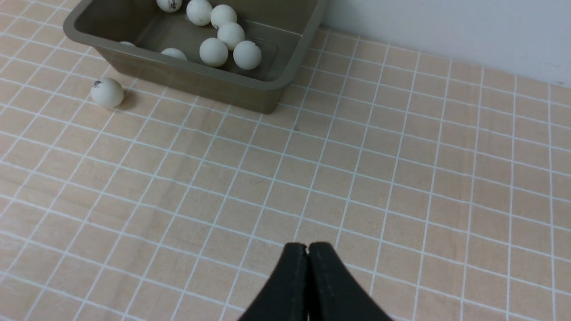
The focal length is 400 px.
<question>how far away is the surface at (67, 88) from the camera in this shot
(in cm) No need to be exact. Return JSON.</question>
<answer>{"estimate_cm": 57}</answer>
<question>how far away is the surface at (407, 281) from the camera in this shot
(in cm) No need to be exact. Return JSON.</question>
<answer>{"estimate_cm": 44}</answer>
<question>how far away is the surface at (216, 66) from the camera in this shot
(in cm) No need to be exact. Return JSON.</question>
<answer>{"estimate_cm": 59}</answer>
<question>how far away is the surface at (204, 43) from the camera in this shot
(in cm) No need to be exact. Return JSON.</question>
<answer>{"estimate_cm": 57}</answer>
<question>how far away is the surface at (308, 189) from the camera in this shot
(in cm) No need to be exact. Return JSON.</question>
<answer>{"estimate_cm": 50}</answer>
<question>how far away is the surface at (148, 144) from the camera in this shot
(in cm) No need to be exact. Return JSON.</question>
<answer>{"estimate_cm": 53}</answer>
